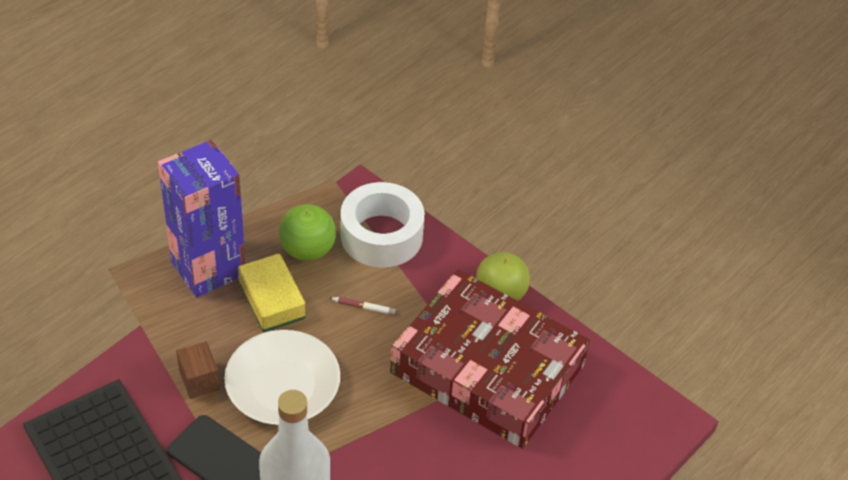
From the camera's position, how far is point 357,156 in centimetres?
302.6

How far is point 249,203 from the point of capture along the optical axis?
292.4cm

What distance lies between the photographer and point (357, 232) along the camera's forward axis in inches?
76.05

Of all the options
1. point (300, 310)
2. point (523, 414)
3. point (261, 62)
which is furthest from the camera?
point (261, 62)

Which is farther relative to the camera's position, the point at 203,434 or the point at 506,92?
the point at 506,92

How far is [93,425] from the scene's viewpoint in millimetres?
1749

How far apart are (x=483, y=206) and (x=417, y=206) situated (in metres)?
0.991

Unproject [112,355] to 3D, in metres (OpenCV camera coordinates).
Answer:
(-0.403, 0.149, 1.839)

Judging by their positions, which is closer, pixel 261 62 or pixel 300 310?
pixel 300 310

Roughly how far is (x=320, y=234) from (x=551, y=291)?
98.8 cm

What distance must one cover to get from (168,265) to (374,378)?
13.22 inches

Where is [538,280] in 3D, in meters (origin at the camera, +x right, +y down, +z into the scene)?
(0.228, 0.081, 2.828)

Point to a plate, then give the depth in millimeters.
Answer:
(279, 372), 1829 millimeters

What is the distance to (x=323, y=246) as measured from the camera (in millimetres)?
1920

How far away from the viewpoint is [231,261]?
6.218 ft

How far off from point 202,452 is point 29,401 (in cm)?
95.5

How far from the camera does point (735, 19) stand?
11.089 ft

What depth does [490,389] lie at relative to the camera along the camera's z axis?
5.779ft
